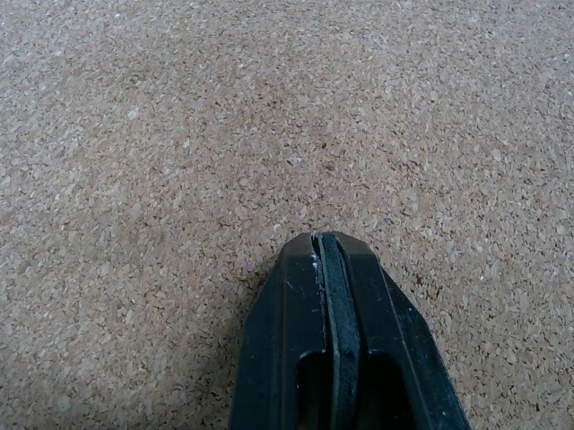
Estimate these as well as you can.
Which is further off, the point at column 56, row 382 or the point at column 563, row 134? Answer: The point at column 563, row 134
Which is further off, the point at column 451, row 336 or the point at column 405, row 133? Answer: The point at column 405, row 133
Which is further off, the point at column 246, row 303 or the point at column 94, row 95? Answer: The point at column 94, row 95
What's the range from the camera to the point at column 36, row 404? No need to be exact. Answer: 9 cm
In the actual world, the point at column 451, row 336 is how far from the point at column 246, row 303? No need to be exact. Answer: 6 cm
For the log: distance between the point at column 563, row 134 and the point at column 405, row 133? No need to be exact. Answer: 6 cm
